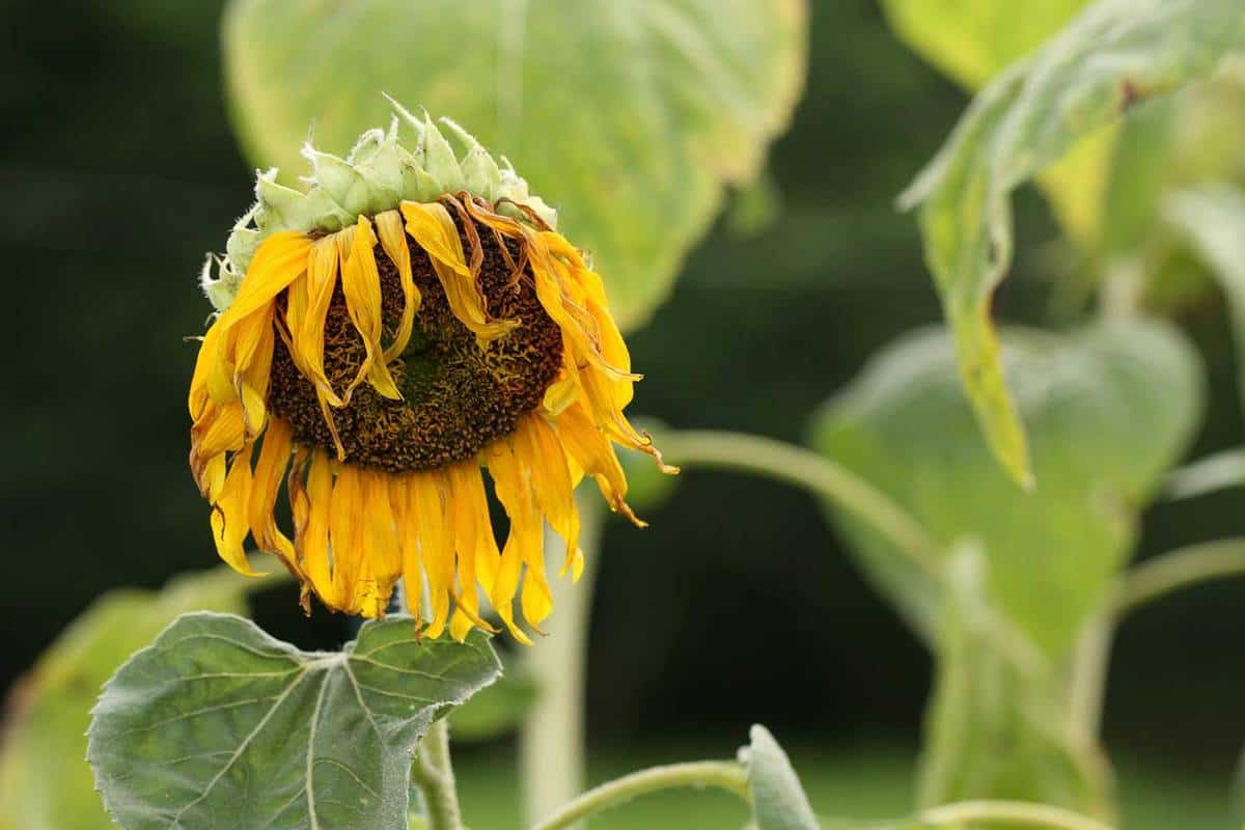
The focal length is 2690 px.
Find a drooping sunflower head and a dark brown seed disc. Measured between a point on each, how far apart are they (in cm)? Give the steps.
Drooping sunflower head: at (406, 384), depth ≈ 77.3 cm
Dark brown seed disc: at (427, 369), depth ≈ 78.0 cm
Gap across the image ≈ 0.7 cm
Depth gap = 78.0 - 77.3 = 0.7 cm
Total distance = √(gap across the image² + depth gap²) = √(0.7² + 0.7²) = 1.0 cm
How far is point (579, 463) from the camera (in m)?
0.78
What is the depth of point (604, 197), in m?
1.14
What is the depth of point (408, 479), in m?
0.78
